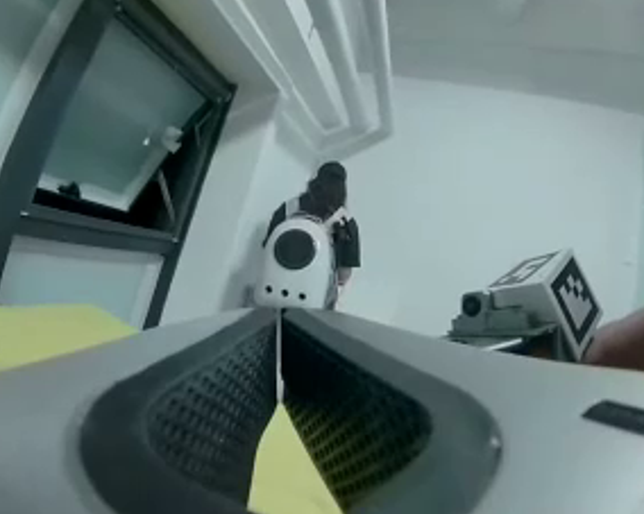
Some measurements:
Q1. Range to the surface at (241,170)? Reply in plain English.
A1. The camera is 158 cm from the surface at (241,170).

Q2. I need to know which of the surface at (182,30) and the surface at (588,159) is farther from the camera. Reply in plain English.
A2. That would be the surface at (588,159).

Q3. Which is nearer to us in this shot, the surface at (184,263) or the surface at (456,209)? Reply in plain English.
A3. The surface at (184,263) is nearer the lens.

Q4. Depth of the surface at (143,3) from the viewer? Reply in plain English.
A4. Maybe 86 cm.

